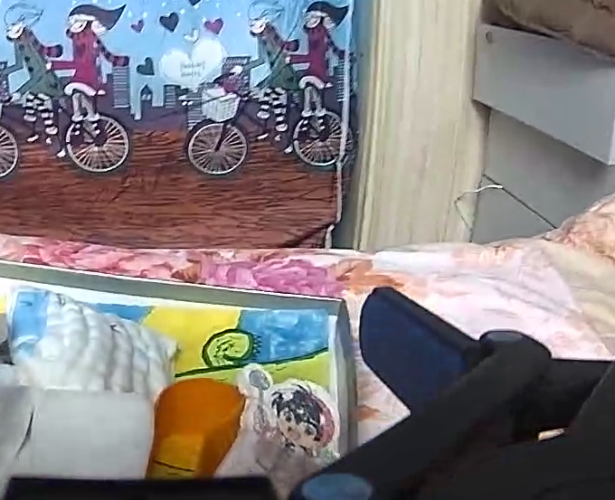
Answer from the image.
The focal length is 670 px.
Prompt: Please identify which of the cartoon sticker at pixel <294, 418> and point <12, 94> is nearest the camera.
Response: The cartoon sticker at pixel <294, 418>

Prompt: From the camera, how far is point <117, 208>? Round it.
Response: Approx. 1.05 m

Prompt: Report the depth value at point <293, 279>. Round it.
Response: Approx. 0.56 m

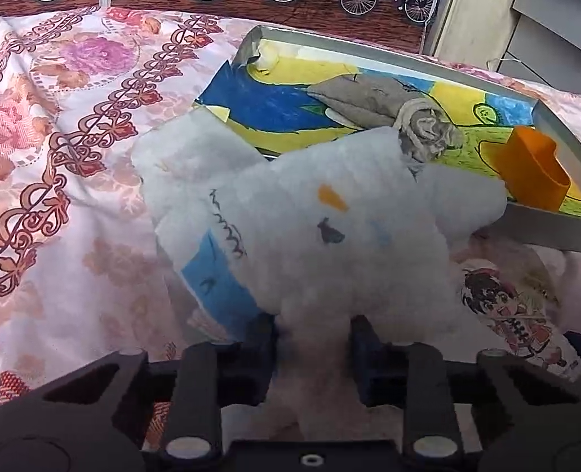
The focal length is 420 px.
Prompt: Please identify which of point <149, 21> and point <473, 243> is nearest the camera.
Response: Point <473, 243>

Prompt: From the camera, how far is point <458, 373>? Round it.
Response: Approx. 0.09 m

Prompt: Report the depth value at point <156, 74>. Round it.
Response: Approx. 0.35 m

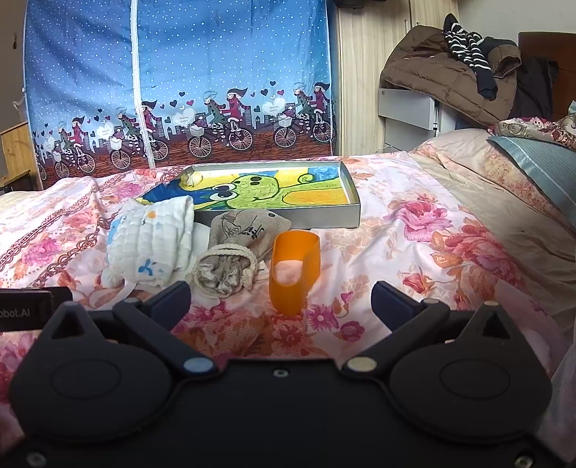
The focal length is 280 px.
Prompt: Please identify which of the shallow grey tray at pixel <353, 217> and point <95, 169> is nearest the camera.
Response: The shallow grey tray at pixel <353, 217>

Prompt: From the camera, how far is point <440, 112>? Round it.
Response: Approx. 0.80 m

Prompt: Report the depth value at point <478, 183>. Round it.
Response: Approx. 0.54 m

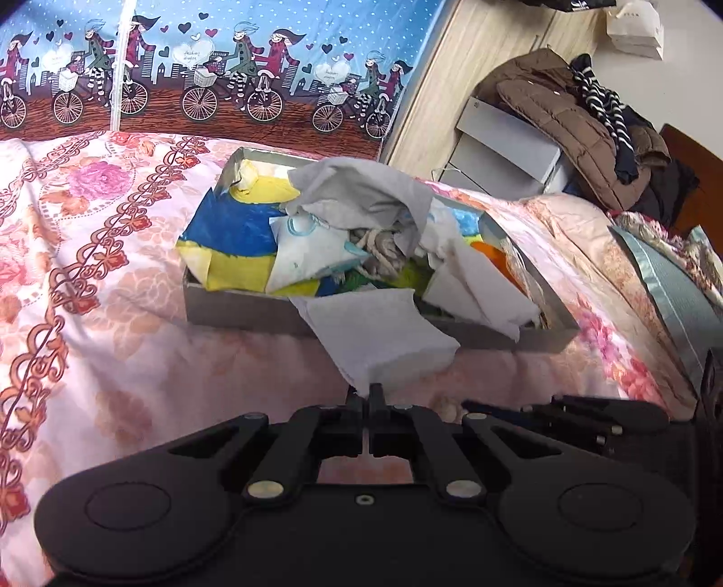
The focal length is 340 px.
Prompt: Please identify which of the grey cabinet at pixel <506, 145> and the grey cloth at pixel <362, 190> is nearest the camera.
Response: The grey cloth

Prompt: From the camera, how far is point <634, 174>? Round it.
Response: Approx. 0.61 m

Prompt: Report the depth value at the brown jacket at pixel <556, 127>. Round it.
Response: Approx. 0.66 m

